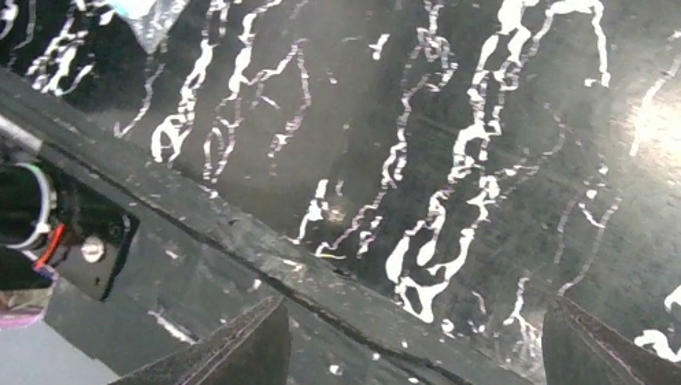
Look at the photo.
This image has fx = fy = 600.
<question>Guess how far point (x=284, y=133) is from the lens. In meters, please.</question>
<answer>about 0.392 meters</answer>
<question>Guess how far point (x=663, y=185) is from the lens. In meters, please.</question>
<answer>about 0.274 meters</answer>
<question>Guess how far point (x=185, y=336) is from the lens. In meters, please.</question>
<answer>about 0.418 meters</answer>
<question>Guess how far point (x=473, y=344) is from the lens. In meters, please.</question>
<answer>about 0.316 meters</answer>
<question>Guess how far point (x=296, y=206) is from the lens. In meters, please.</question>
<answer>about 0.383 meters</answer>
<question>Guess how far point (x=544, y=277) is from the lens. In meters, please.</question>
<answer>about 0.300 meters</answer>
